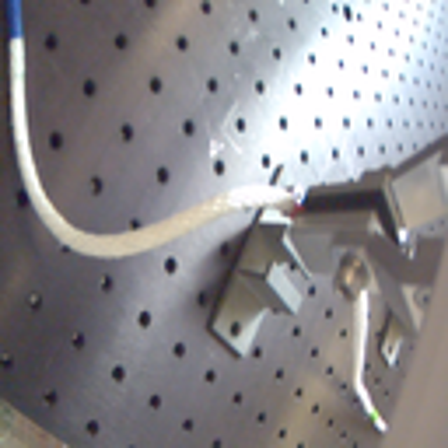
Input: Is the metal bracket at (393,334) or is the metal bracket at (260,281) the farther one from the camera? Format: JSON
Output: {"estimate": "metal bracket at (393,334)"}
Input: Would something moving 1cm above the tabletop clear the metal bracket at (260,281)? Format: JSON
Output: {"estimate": false}
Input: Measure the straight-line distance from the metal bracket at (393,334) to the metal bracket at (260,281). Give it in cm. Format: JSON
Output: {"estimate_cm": 19.6}
